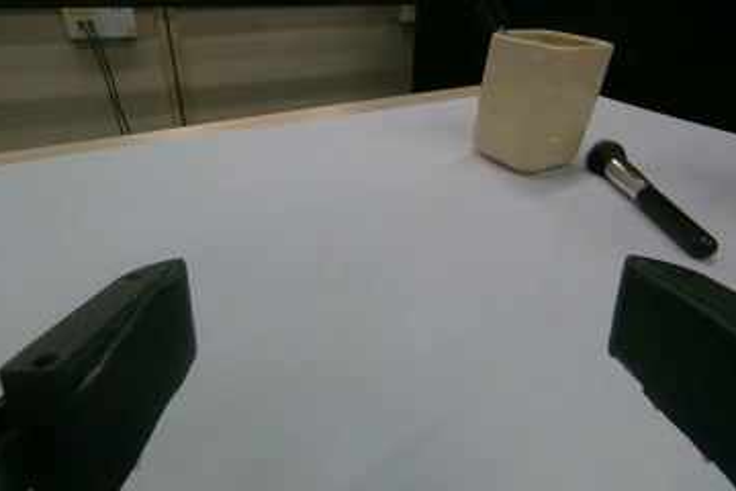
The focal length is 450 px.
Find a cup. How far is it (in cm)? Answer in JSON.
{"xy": [546, 66], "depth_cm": 34.5}
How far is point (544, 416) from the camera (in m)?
0.192
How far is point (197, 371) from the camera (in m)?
0.201
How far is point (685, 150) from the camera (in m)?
0.474
